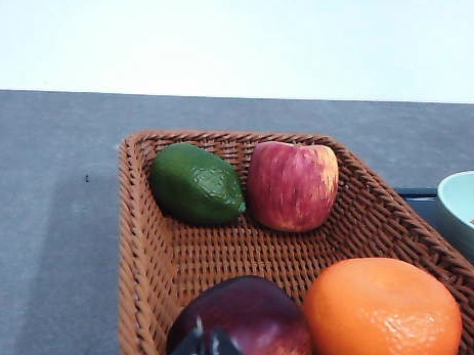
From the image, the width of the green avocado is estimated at 0.06 m.
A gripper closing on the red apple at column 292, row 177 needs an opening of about 0.07 m.
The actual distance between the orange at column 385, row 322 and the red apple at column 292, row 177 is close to 0.15 m.
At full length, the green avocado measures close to 0.08 m.
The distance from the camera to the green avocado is 0.35 m.
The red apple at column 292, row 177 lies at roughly 0.34 m from the camera.
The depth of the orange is 0.21 m.
